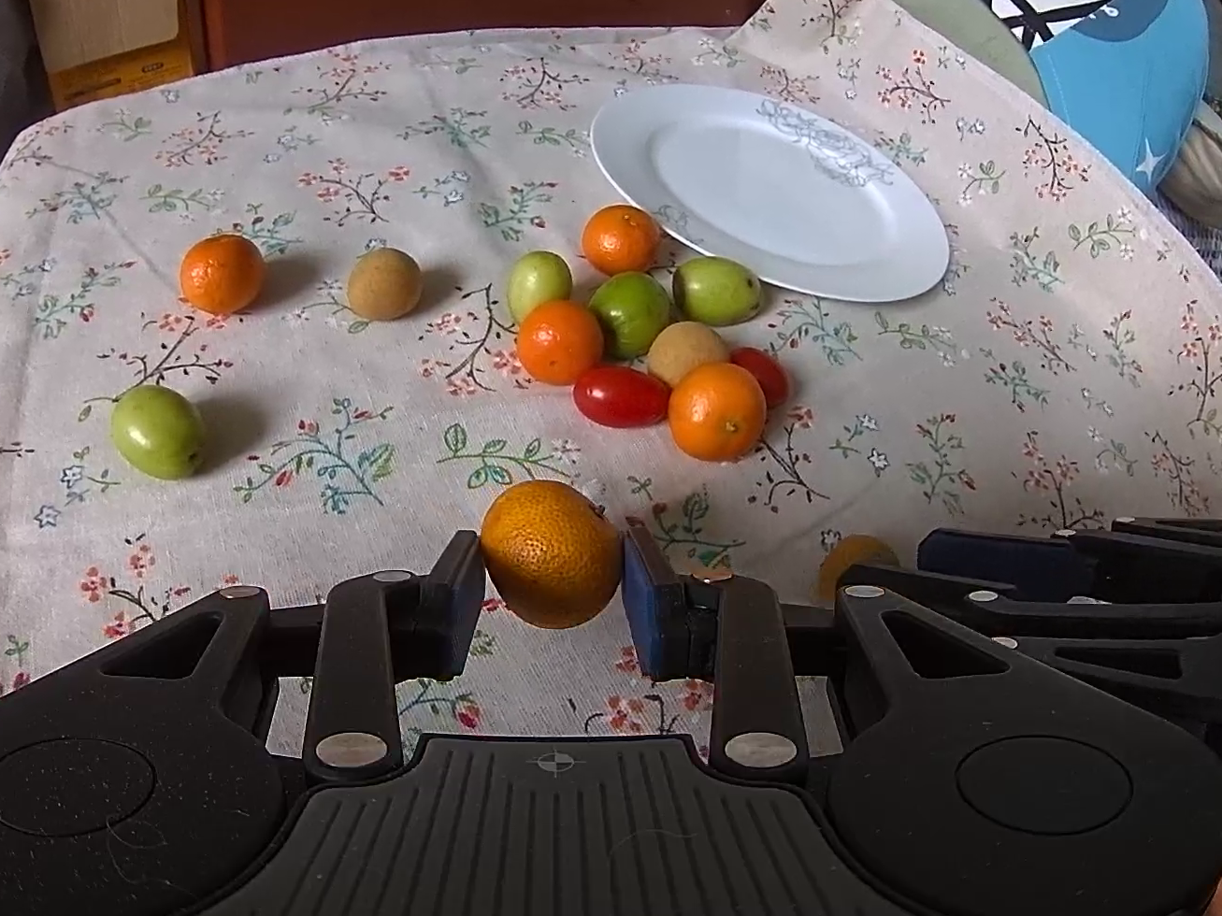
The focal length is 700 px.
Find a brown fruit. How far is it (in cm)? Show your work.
Position in the image: (384, 285)
Edge pixels: (345, 284), (423, 284)
Size in the image = 423 - 345 = 78 px
Real size ≈ 2.9 cm
Distance from the camera = focal length × real size / size in the image = 700 × 2.9 / 78 = 26.0 cm
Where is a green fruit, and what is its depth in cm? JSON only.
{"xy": [157, 432], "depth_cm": 18.6}
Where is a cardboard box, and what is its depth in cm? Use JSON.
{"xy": [108, 23], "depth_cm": 40.8}
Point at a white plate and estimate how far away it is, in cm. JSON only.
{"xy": [772, 192], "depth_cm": 35.9}
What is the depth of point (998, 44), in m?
0.349
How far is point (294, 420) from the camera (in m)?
0.223
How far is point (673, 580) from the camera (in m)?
0.113
